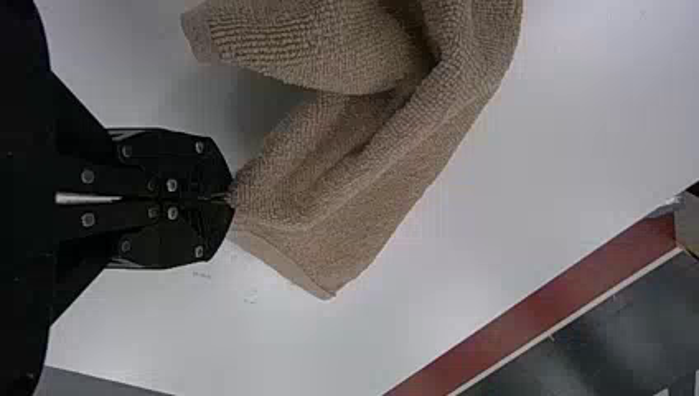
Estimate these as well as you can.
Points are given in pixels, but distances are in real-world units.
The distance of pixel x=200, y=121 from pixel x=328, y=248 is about 119 mm.
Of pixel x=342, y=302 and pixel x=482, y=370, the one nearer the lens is pixel x=342, y=302.
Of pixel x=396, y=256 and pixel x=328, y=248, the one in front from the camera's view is pixel x=328, y=248.
